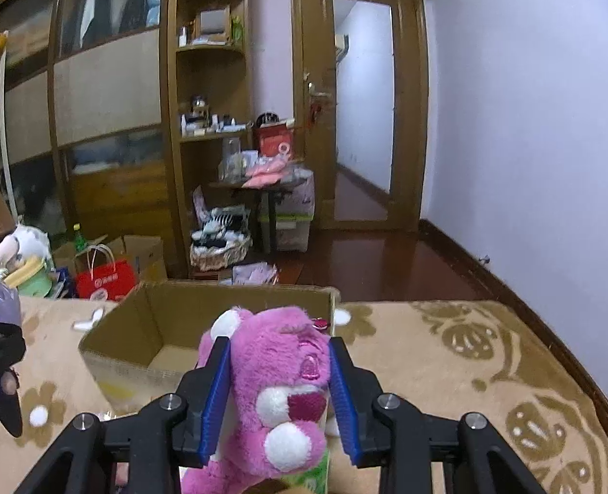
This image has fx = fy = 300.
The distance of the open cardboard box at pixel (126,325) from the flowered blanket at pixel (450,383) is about 40.8 cm.
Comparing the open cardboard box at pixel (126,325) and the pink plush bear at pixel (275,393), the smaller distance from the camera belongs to the pink plush bear.
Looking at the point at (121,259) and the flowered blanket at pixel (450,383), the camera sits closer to the flowered blanket at pixel (450,383).
